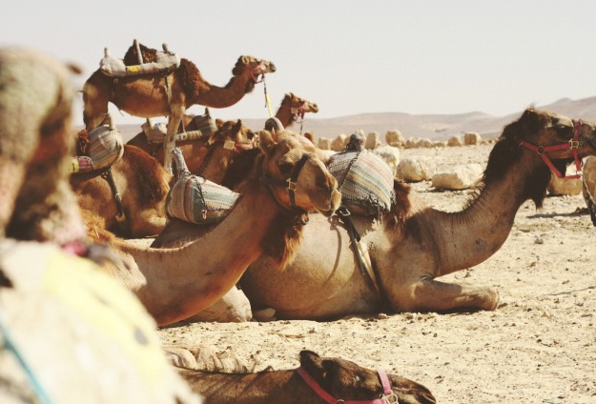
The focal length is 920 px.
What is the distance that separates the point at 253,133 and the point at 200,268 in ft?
23.0

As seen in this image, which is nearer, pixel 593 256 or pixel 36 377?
pixel 36 377

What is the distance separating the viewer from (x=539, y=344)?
22.5ft

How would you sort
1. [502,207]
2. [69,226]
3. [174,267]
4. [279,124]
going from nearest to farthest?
[69,226] → [174,267] → [279,124] → [502,207]

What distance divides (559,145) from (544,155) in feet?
0.58

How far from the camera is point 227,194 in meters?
6.90

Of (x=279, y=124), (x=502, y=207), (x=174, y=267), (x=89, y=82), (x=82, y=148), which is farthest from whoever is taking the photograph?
(x=89, y=82)

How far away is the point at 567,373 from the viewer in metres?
6.02

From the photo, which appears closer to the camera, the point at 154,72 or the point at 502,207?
the point at 502,207

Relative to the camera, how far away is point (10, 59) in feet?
4.82

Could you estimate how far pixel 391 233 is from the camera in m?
8.04

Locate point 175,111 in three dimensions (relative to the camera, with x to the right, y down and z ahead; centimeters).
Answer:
(-190, -142, 1428)

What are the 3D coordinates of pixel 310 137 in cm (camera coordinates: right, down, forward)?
(15, -80, 1145)

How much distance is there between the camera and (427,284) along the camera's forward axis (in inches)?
312

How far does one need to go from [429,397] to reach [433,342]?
87.1 inches

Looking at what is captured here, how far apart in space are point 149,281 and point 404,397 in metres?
1.43

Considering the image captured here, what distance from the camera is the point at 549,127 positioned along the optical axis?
8.81 meters

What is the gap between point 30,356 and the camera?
1374 mm

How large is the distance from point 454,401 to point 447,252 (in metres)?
3.04

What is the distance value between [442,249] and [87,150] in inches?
165

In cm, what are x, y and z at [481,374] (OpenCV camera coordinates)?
(120, 113, 600)

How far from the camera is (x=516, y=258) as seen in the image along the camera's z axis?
10.6m

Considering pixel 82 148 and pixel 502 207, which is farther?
pixel 82 148
